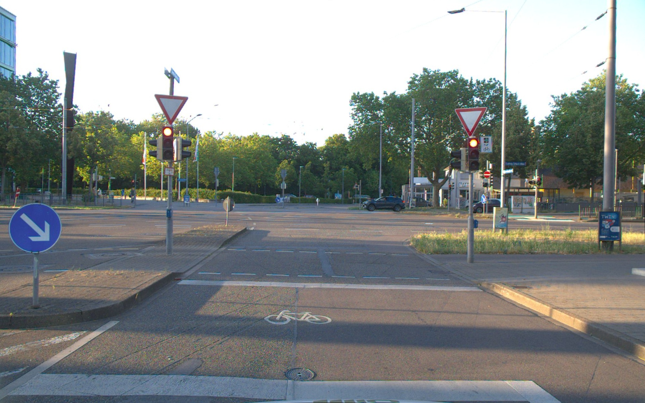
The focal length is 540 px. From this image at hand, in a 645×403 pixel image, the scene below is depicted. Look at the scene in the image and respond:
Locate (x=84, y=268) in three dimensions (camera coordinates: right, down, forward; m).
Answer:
(-5.14, 1.42, 11.45)

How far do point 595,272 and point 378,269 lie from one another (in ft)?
15.3

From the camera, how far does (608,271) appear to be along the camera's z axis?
11.8 metres

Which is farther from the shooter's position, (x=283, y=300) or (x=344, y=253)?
(x=344, y=253)

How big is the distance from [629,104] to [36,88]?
7596cm

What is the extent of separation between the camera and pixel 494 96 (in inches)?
2666

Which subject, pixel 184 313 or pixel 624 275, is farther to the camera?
pixel 624 275

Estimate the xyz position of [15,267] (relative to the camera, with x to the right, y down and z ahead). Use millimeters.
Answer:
(-6907, 1455, 11986)

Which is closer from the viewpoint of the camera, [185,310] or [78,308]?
[78,308]

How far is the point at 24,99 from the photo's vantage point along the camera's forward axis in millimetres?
67763

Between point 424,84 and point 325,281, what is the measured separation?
55.7 m

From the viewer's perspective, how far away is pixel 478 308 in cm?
809

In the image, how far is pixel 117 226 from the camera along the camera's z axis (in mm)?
24386

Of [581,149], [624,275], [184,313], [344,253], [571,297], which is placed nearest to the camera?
[184,313]

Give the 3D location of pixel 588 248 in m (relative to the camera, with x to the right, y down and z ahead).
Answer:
(8.23, 1.50, 17.11)

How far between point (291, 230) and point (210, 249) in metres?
8.97

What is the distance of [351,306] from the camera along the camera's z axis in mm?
8151

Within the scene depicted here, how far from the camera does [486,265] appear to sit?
13548 millimetres

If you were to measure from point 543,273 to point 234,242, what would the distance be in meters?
9.89

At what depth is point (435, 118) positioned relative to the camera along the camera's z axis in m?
63.8

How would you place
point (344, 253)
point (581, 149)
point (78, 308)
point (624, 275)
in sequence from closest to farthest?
point (78, 308) → point (624, 275) → point (344, 253) → point (581, 149)

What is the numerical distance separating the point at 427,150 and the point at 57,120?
48.2 m

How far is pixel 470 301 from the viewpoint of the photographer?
873 centimetres
